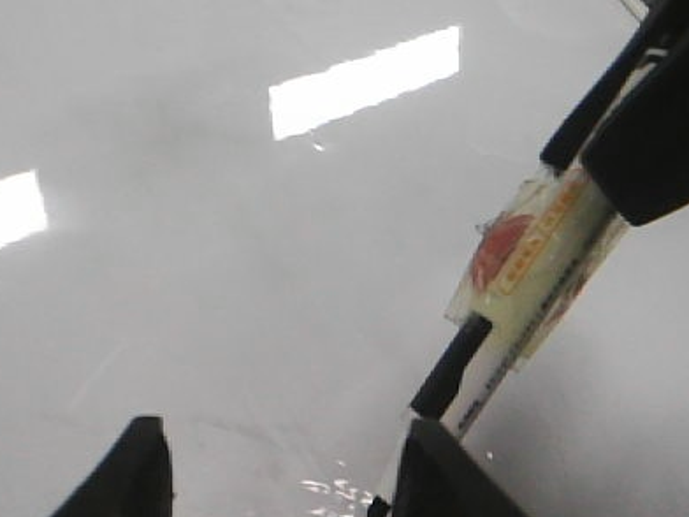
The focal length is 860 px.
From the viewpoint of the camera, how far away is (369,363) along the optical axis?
29.7 cm

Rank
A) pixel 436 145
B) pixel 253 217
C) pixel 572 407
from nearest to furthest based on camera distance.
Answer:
pixel 253 217
pixel 572 407
pixel 436 145

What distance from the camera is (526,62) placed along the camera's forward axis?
48.8 centimetres

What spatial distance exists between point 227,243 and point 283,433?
0.068 m

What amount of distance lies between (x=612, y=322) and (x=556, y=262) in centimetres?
19.0

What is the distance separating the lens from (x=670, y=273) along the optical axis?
0.446 metres

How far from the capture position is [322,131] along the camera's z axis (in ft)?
1.183

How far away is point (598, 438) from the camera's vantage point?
0.345m

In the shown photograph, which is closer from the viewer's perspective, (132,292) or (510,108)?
(132,292)

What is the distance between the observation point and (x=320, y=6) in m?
0.412

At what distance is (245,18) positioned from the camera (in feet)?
1.229

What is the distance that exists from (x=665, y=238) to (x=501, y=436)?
0.197m

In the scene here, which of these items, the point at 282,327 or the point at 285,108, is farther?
the point at 285,108

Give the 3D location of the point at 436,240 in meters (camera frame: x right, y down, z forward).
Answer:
(0.038, -0.008, 0.360)

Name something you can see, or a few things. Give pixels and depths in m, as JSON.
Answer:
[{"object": "marker", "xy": [533, 276], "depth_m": 0.221}]

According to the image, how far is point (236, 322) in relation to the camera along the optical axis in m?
0.275

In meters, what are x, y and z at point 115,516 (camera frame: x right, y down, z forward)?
(-0.023, 0.025, 0.085)

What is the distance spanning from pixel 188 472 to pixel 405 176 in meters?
0.176
